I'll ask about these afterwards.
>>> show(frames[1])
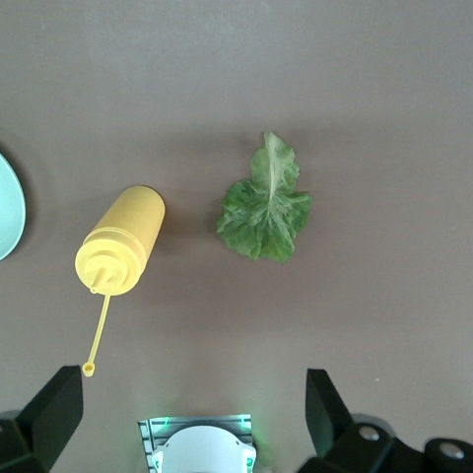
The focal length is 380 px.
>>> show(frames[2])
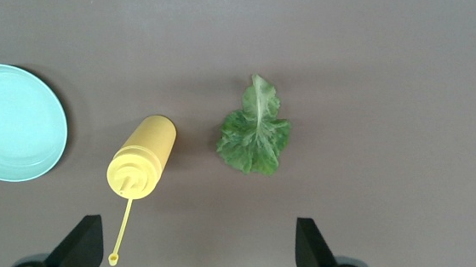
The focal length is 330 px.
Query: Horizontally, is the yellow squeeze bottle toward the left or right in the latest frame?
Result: left
